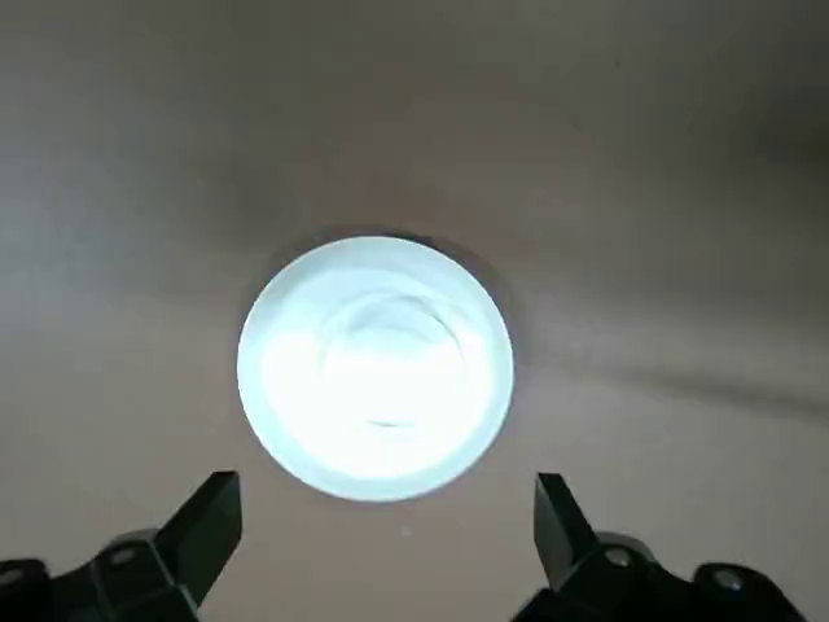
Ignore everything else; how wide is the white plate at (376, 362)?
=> 18.5 centimetres
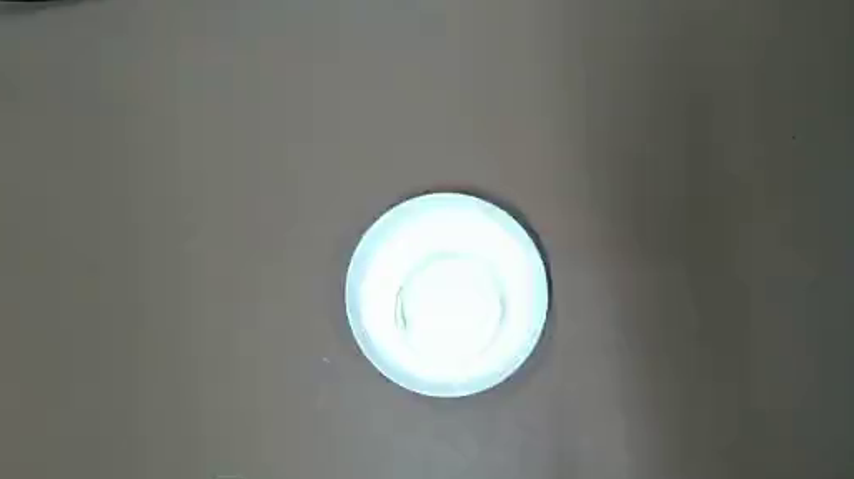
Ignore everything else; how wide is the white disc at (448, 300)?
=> 18.6 centimetres
